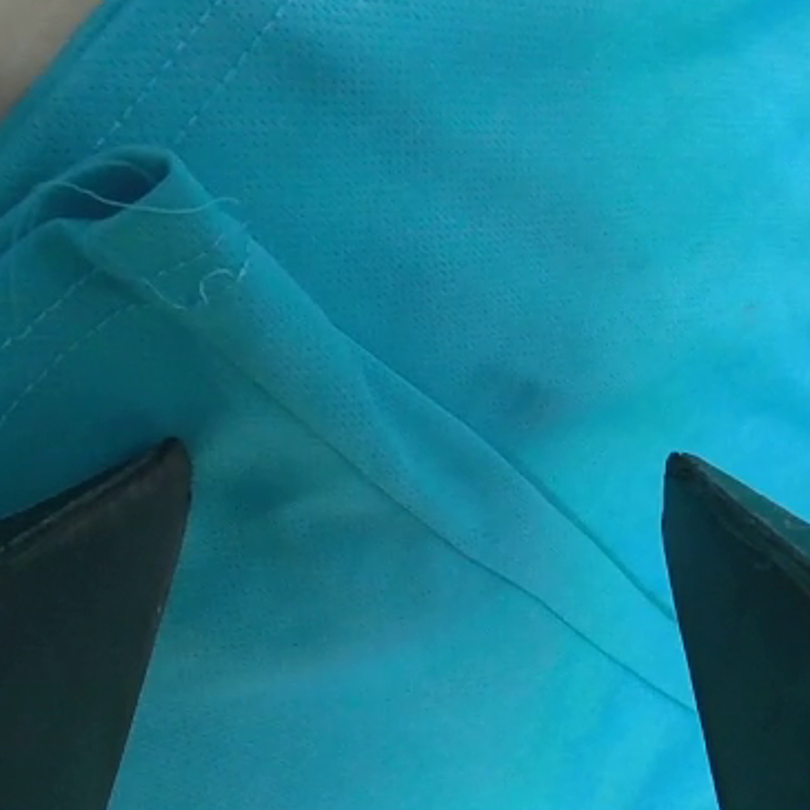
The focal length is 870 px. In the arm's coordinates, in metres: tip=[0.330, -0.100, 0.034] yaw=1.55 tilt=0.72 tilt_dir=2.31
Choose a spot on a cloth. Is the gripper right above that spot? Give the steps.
Cloth: at (489, 169)
Where the gripper would land: (372, 427)
Offset right in the image ≈ 0.028 m
Offset up in the image ≈ 0.045 m
Image right, in the arm's axes = (cos(yaw), sin(yaw)) = (cos(1.55), sin(1.55)) = (0.021, 1.000)
Image up, in the arm's axes = (-sin(yaw), cos(yaw)) = (-1.000, 0.021)
Move = offset right × image right + offset up × image up = 0.028 × (0.021, 1.000) + 0.045 × (-1.000, 0.021) = (-0.044, 0.029) m
Goal = tip + move = (0.330, -0.100) + (-0.044, 0.029) = (0.286, -0.071) m
Length of the move = √((-0.044)² + 0.029²) = 0.053 m
Lined up (within 0.02 m)? 0.053 ≥ 0.02, so no
